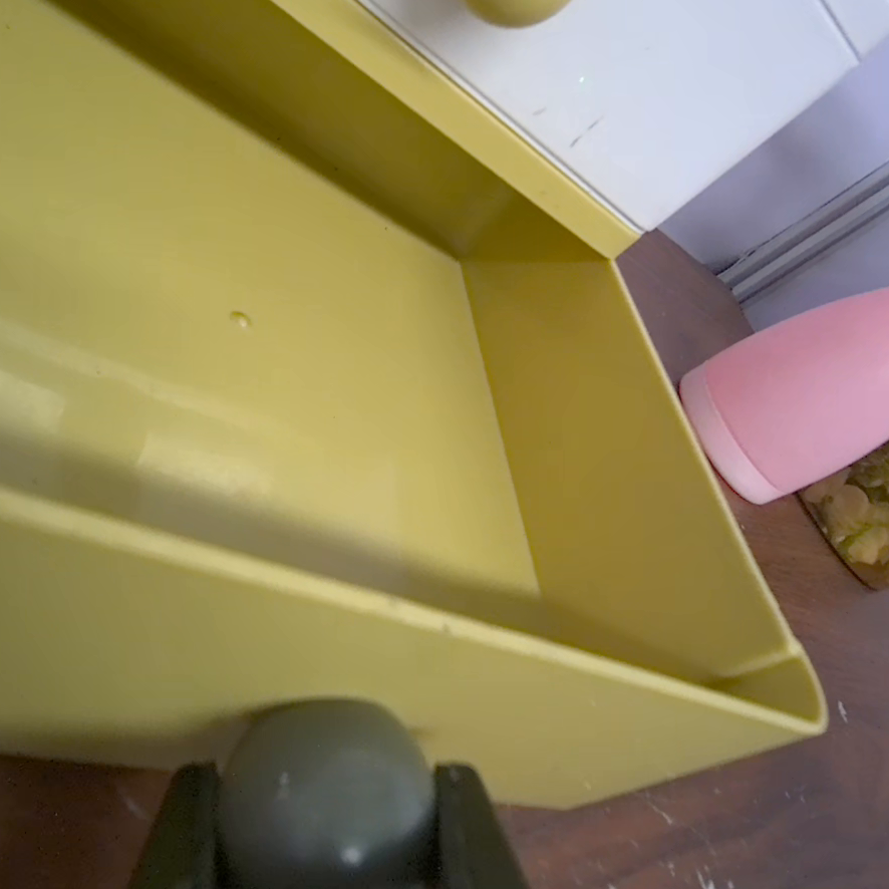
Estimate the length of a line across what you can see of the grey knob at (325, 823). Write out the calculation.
Physical size ≈ 2.5 cm
Opposite edges: (219, 823), (433, 823)
Size in the image = 433 - 219 = 214 px
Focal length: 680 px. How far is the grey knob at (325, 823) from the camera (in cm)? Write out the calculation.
Distance from the camera = focal length · physical size / size in the image = 680 · 2.5 / 214 = 7.9 cm
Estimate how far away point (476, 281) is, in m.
0.250
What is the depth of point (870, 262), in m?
0.592
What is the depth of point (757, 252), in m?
0.653
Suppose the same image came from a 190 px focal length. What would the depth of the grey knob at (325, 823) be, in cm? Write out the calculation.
Distance from the camera = focal length · physical size / size in the image = 190 · 2.5 / 214 = 2.2 cm
